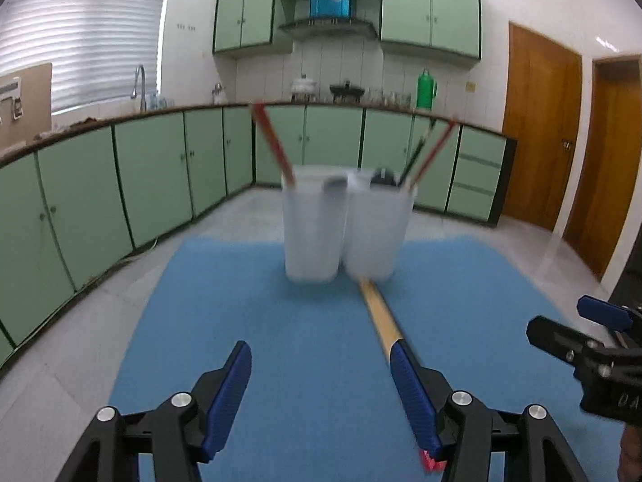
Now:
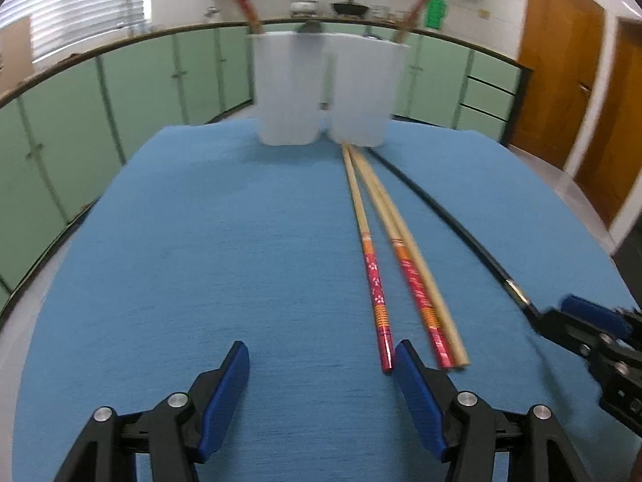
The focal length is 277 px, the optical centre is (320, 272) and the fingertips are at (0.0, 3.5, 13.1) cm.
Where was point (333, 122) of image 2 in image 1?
[351, 261]
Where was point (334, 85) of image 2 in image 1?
[353, 230]
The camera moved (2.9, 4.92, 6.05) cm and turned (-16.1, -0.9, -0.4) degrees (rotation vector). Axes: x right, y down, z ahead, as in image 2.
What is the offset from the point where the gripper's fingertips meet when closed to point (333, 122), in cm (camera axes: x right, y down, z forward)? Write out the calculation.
In image 1: (351, 261)
Lens distortion: too large to triangulate
Estimated depth ≈ 25.8 cm
Right of the camera ≈ 1.4 cm
Down from the camera ≈ -15.6 cm
From the fingertips = (right, down, depth) - fingertips = (1.4, -15.6, 25.8) - (0.0, 3.5, 13.1) = (1.4, -19.1, 12.7) cm
Is that point where the fingertips would close? no
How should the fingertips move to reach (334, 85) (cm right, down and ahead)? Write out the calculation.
In image 1: (353, 230)
Lens distortion: too large to triangulate
Estimated depth ≈ 22.3 cm
Right of the camera ≈ 1.3 cm
Down from the camera ≈ -18.1 cm
From the fingertips = (right, down, depth) - fingertips = (1.3, -18.1, 22.3) - (0.0, 3.5, 13.1) = (1.3, -21.6, 9.2) cm
Is that point where the fingertips would close? no
